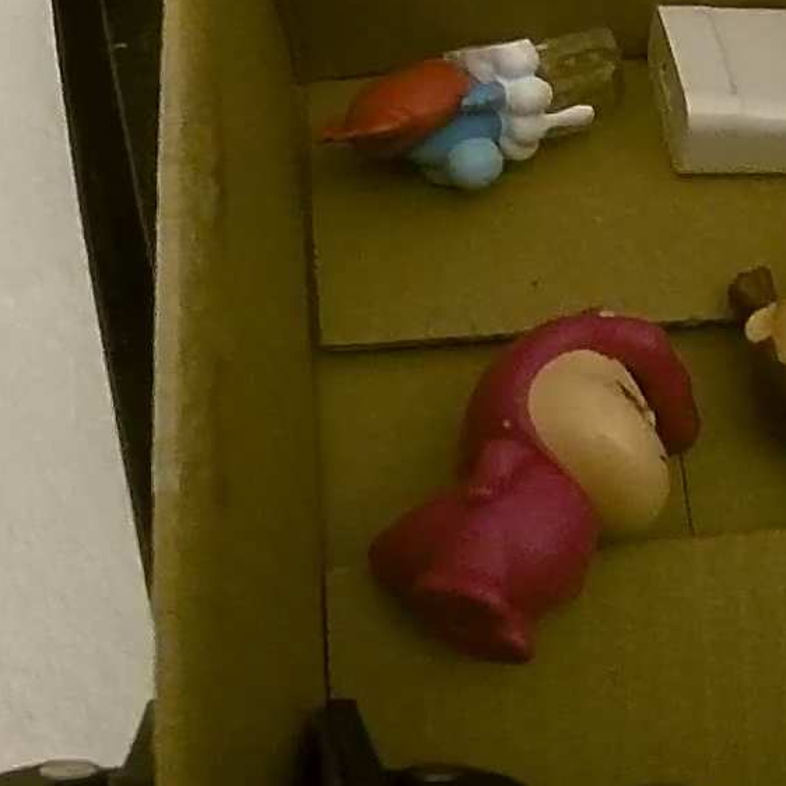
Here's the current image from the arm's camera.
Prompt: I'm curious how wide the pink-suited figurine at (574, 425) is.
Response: 3.1 centimeters

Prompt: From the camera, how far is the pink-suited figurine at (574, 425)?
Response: 15.7 centimeters

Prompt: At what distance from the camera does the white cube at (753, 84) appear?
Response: 17.8 centimeters

